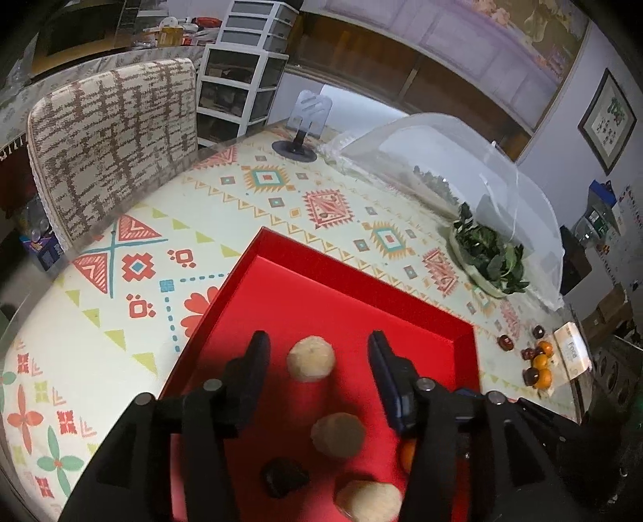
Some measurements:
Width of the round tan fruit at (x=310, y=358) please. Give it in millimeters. About 34 millimeters.
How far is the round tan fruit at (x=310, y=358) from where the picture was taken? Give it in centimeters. Around 15.5 centimeters.
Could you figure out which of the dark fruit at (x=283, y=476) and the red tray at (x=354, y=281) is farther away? The red tray.
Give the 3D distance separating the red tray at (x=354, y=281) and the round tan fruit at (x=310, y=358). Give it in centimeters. Estimated: 8.3 centimeters.
